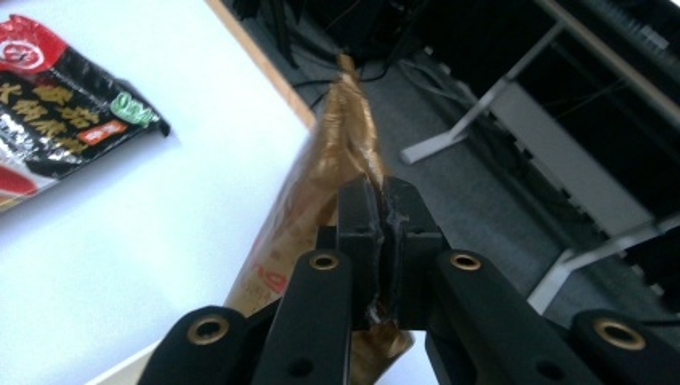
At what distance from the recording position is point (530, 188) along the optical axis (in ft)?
5.938

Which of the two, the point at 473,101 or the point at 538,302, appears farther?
the point at 473,101

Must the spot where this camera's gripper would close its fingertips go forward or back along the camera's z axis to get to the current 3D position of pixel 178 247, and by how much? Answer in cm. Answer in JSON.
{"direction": "forward", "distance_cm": 16.1}

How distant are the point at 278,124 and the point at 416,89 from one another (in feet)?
5.319

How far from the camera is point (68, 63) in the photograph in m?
0.293

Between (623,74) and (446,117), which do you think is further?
(446,117)

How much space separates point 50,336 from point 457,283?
258 mm

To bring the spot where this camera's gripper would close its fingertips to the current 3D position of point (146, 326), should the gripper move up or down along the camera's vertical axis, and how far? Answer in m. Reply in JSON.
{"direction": "down", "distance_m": 0.085}

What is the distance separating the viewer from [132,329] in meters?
0.232

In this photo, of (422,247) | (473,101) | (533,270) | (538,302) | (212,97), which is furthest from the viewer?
(473,101)

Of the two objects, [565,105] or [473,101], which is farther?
[473,101]

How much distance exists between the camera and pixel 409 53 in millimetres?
1970

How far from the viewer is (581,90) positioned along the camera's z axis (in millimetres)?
1411

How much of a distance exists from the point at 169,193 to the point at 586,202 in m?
1.606

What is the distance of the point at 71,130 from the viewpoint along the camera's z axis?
26.5cm

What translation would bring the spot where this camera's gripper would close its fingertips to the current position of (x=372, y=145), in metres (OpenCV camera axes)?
(0.003, -0.023, 0.008)

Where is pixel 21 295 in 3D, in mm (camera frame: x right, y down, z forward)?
(-200, 66, 218)

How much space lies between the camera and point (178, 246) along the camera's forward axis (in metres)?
0.275

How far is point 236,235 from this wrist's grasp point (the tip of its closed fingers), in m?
0.213

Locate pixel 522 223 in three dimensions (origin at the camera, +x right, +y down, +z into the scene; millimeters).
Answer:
(849, 149, 1613)

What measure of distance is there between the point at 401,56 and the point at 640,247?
1549 millimetres

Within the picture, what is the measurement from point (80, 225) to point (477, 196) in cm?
156.3

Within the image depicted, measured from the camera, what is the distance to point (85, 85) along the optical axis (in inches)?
11.53

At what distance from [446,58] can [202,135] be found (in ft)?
6.568

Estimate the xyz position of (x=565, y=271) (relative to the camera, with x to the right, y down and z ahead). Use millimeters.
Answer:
(972, 345, 1489)

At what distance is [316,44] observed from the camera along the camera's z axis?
63.33 inches

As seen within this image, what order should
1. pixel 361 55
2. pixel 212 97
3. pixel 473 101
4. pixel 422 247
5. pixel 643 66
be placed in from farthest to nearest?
pixel 473 101 → pixel 361 55 → pixel 643 66 → pixel 212 97 → pixel 422 247
